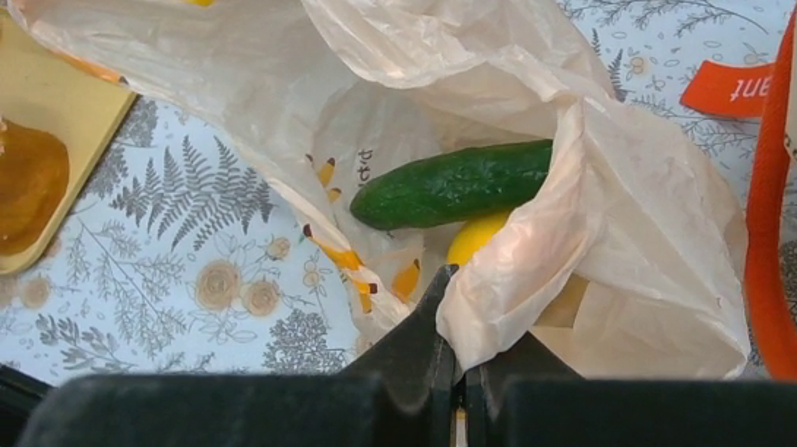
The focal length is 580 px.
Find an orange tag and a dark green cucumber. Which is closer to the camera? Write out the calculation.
Orange tag: at (723, 89), depth ≈ 39.4 cm
Dark green cucumber: at (473, 183), depth ≈ 32.5 cm
Compare the depths: 32.5 < 39.4
Answer: dark green cucumber
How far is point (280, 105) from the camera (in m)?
0.328
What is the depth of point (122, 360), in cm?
44.5
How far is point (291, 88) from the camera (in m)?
0.329
